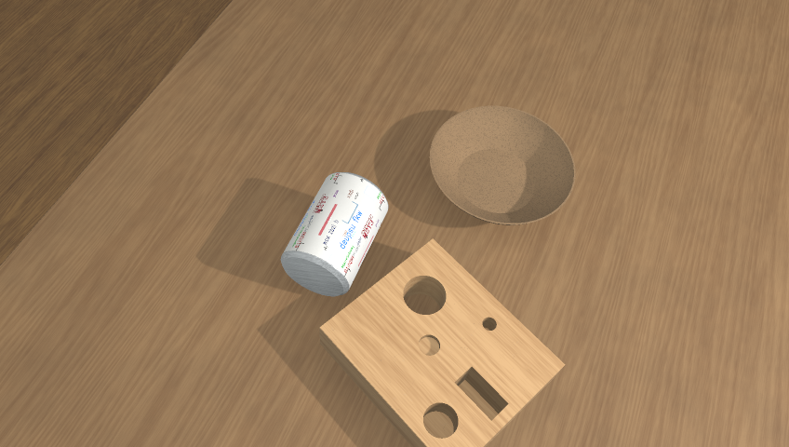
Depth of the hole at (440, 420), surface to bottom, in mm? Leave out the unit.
27
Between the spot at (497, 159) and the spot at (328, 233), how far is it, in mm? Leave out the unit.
250
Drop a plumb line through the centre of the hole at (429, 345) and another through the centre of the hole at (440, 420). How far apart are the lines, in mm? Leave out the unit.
70
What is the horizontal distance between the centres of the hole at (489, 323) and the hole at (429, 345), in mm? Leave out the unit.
63
